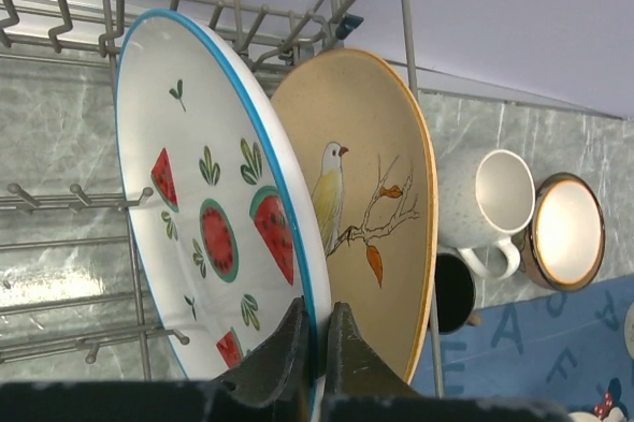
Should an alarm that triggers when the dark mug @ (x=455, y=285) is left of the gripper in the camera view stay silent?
Yes

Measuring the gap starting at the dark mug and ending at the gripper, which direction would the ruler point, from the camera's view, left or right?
Left

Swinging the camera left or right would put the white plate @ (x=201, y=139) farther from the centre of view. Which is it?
Right

